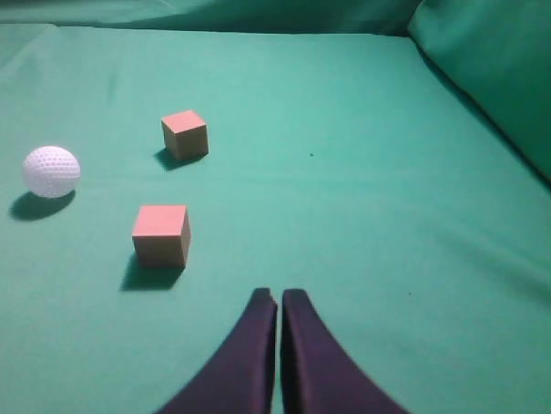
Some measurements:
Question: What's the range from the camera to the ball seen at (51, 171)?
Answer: 31.6 cm

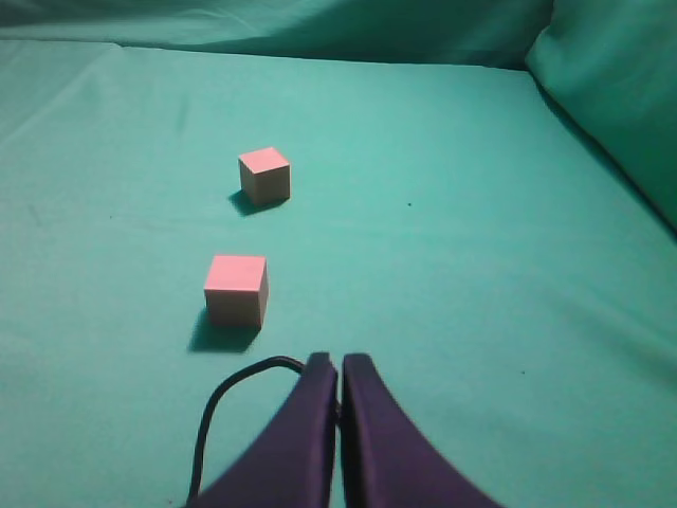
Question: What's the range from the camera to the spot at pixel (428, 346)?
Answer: 28.8 cm

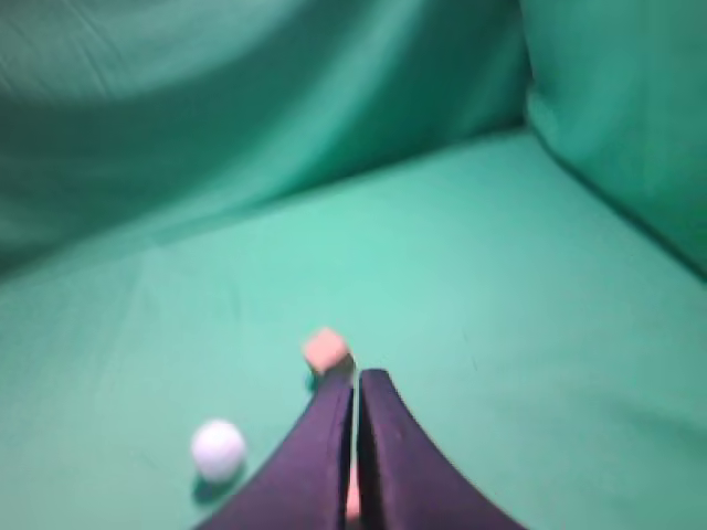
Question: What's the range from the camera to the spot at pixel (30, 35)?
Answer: 43.6 cm

